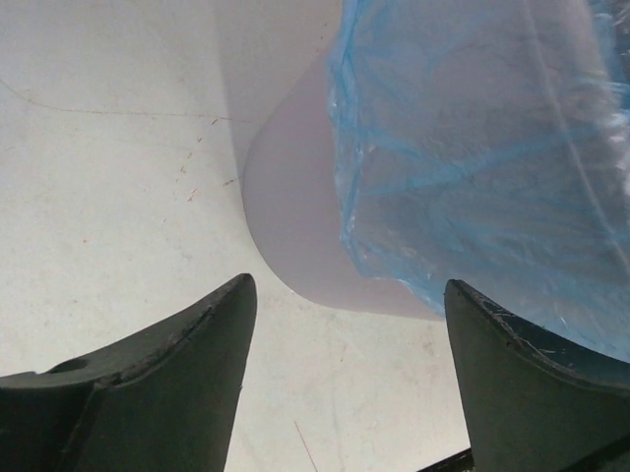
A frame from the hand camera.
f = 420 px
camera-nearest of pixel [497, 146] and pixel [223, 128]: pixel [497, 146]
pixel [475, 88] depth (from camera) (m): 0.108
pixel [505, 379] to pixel [475, 88] straight line (m): 0.073
